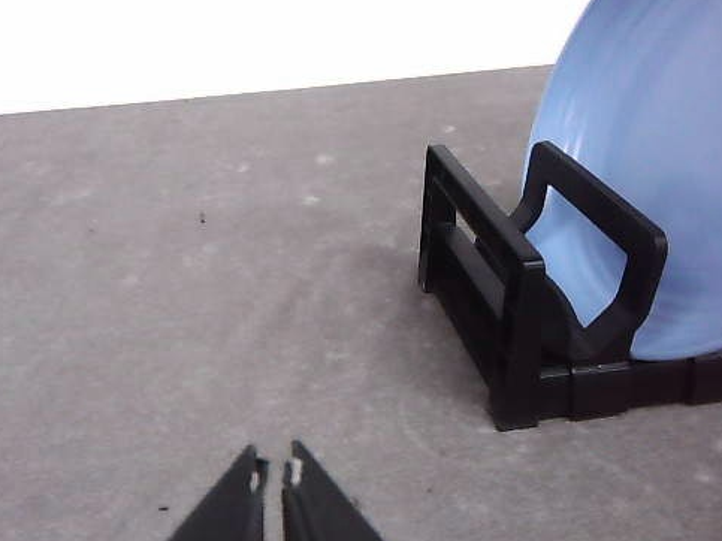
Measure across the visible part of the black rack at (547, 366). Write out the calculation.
Physical size ≈ 12.9 cm
Edge pixels: (552, 145), (589, 417)
Size in the image = √((589 - 552)² + (417 - 145)²) = 275 px
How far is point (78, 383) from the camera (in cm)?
32.6
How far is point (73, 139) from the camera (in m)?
0.63
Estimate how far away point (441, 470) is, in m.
0.27
